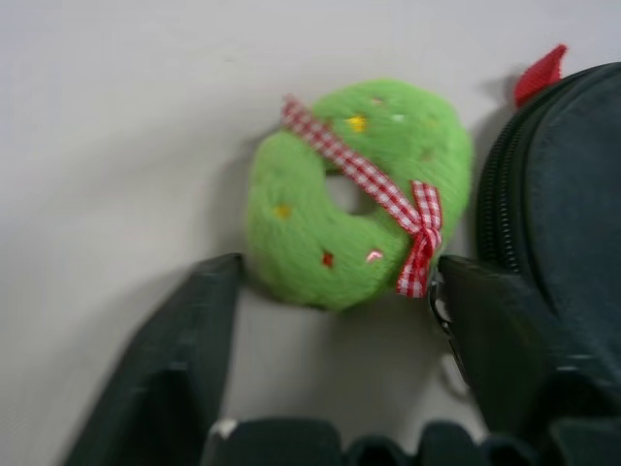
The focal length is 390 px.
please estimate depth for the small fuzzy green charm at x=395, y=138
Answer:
Somewhere near 10.6 cm.
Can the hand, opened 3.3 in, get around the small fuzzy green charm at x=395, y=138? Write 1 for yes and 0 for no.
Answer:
1
